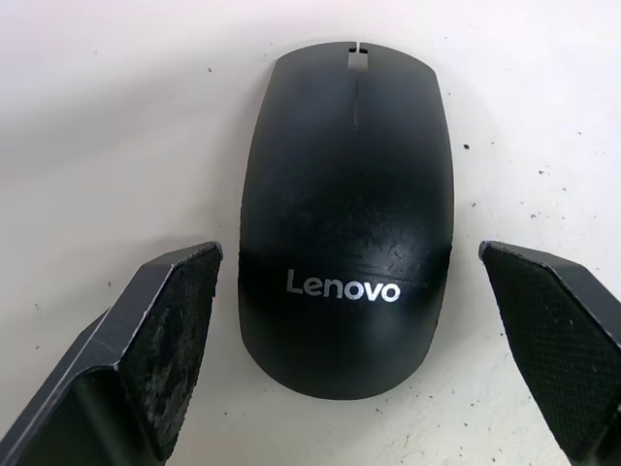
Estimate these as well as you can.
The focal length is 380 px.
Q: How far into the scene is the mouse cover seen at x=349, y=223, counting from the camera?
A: 9.1 cm
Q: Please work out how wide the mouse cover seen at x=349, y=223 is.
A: 5.7 cm
